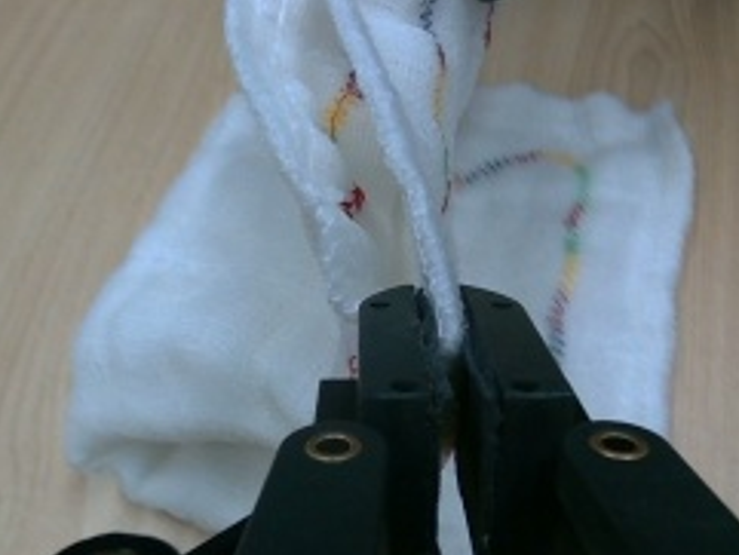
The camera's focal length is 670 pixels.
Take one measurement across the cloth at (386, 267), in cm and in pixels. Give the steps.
Real size ~ 15.4 cm
Opposite edges: (137, 244), (671, 295)
Apparent size = sqrt((671 - 137)**2 + (295 - 244)**2) = 536 px
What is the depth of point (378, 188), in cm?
10.3
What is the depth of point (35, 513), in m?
0.170
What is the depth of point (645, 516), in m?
0.064
